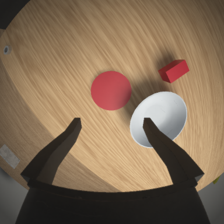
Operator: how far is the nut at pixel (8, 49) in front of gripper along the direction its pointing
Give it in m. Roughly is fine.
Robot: 0.11 metres.
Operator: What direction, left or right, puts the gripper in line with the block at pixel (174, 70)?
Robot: Right.
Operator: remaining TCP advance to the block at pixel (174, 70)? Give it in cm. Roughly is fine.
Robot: 9 centimetres.
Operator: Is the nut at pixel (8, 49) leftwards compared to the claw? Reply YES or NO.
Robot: YES.
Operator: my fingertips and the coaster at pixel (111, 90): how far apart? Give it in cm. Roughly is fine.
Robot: 12 centimetres.
